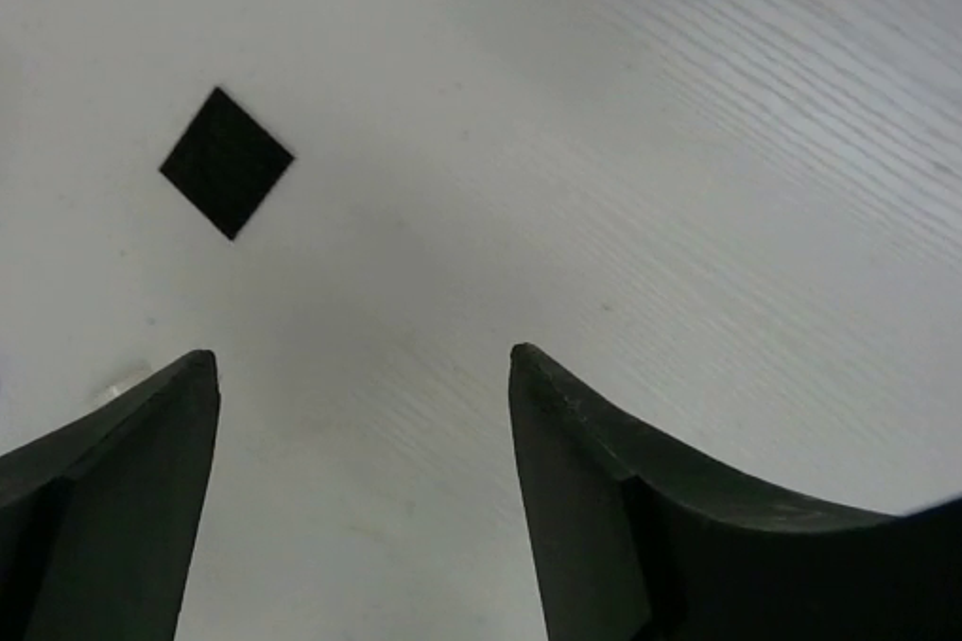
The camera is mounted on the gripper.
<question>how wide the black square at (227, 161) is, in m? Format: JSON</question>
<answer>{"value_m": 0.047}</answer>
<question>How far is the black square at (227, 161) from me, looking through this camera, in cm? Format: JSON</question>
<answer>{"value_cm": 32.2}</answer>
